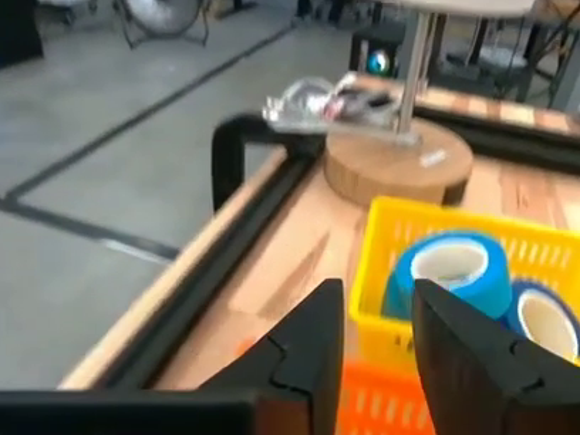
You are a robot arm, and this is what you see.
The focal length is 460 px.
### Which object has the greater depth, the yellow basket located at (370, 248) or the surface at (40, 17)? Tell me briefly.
Probably the surface at (40, 17).

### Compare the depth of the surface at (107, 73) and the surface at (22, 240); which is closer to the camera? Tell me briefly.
The surface at (22, 240) is the nearer one.

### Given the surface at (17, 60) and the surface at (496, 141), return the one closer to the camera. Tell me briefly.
the surface at (496, 141)

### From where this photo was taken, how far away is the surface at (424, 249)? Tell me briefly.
Depth: 0.27 meters.

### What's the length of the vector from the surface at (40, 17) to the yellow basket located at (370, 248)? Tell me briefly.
Somewhere around 4.15 meters.

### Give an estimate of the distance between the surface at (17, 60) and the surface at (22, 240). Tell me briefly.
Looks like 1.96 meters.

